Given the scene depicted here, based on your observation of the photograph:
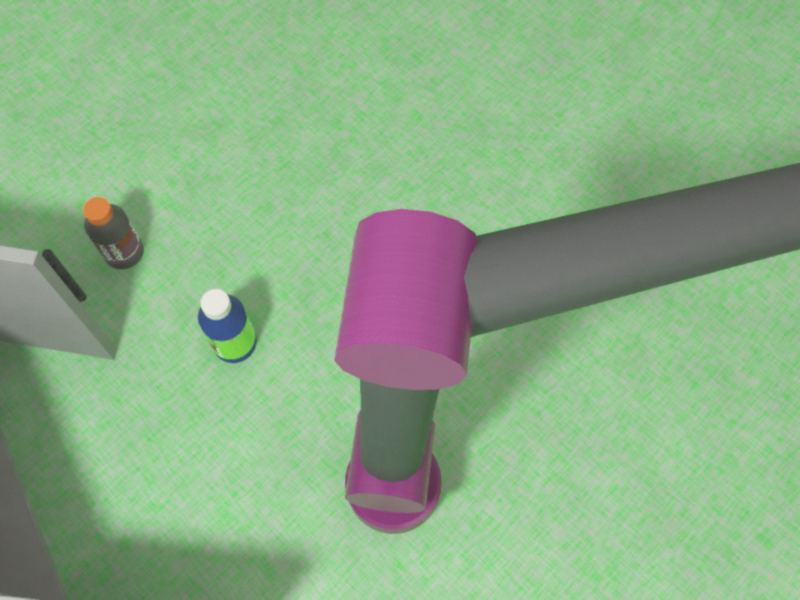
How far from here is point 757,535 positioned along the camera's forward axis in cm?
105.5

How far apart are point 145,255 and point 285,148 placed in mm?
224

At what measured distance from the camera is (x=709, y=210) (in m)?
0.65

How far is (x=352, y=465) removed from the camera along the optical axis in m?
0.96

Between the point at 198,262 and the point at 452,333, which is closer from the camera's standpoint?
the point at 452,333

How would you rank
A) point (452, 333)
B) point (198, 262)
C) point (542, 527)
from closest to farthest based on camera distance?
point (452, 333) → point (542, 527) → point (198, 262)

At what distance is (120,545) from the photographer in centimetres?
106.5

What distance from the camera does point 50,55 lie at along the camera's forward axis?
4.356ft

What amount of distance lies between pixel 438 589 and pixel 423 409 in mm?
388

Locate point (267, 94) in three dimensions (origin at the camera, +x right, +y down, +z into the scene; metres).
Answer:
(-0.175, -0.272, 1.295)

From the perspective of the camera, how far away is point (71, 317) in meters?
1.03

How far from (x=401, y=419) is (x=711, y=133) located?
0.73m

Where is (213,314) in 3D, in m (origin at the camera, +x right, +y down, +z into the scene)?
(-0.198, 0.015, 1.040)

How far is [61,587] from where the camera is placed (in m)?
1.04

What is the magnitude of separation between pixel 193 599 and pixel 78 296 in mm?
353

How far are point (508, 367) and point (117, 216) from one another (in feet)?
1.58

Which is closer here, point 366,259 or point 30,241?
point 366,259

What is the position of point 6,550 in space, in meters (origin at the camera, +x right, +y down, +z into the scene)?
(-0.421, 0.268, 1.049)

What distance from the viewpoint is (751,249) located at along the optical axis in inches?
26.24

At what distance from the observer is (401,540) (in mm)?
1061

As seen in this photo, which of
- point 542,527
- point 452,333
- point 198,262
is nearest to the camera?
point 452,333

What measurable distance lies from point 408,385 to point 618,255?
156mm
